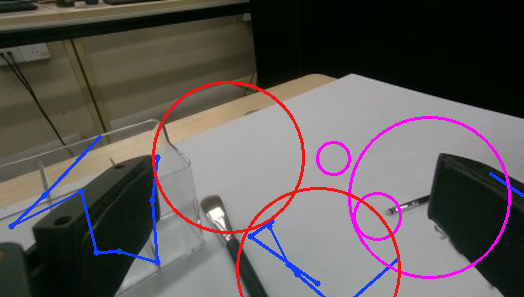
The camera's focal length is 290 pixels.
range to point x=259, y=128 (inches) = 16.6
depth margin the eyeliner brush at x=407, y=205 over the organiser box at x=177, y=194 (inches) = 2.8
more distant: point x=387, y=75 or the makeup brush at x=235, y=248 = point x=387, y=75
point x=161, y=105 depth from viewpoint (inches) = 61.4
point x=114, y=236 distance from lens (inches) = 2.7
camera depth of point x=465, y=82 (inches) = 34.2
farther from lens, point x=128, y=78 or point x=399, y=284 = point x=128, y=78
